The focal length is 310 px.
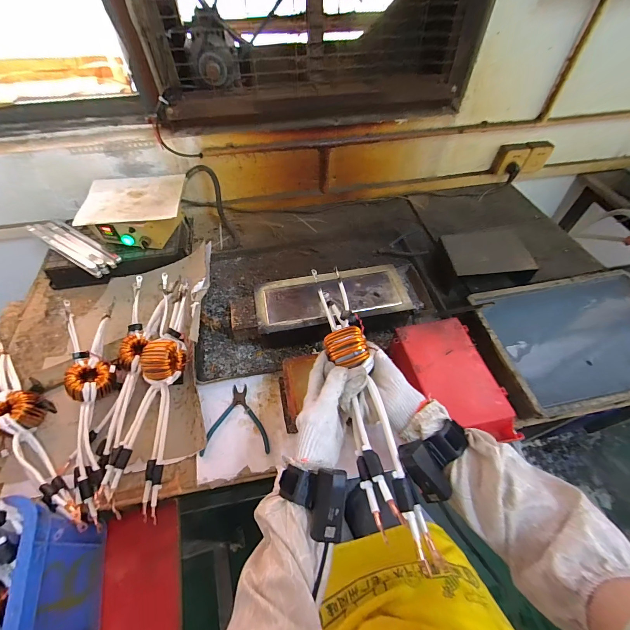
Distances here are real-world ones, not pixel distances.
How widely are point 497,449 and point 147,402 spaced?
1.958 feet

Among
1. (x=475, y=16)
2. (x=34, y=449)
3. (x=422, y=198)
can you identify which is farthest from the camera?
(x=422, y=198)

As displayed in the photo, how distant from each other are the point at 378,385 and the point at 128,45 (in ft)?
3.255

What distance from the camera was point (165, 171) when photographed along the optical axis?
36.71 inches

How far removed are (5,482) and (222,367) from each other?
44.5 cm

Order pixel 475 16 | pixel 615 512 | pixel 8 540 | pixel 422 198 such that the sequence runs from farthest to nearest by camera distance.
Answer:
pixel 615 512 > pixel 422 198 > pixel 475 16 > pixel 8 540

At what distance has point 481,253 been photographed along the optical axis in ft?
2.660

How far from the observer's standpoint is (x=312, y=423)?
39.4 cm

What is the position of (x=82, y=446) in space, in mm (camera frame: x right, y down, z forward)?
(-425, 240, 566)

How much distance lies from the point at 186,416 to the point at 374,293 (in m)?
0.484

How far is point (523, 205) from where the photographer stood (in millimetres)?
1154

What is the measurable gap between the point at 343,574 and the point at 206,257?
2.240ft

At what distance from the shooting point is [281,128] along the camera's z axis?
89.5cm

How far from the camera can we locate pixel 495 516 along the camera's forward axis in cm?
33.3

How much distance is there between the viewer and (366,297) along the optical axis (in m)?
0.705

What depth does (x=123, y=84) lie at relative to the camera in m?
0.820

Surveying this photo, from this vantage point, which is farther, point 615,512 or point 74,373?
point 615,512

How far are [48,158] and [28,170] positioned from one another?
3.22 inches

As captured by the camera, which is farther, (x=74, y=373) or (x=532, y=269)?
(x=532, y=269)

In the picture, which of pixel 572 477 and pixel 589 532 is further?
pixel 572 477

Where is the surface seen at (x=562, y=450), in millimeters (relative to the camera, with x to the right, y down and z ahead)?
(1140, 625, 1428)

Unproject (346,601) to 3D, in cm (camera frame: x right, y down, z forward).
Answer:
(4.8, 43.9, 47.5)

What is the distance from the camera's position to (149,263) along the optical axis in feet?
2.775
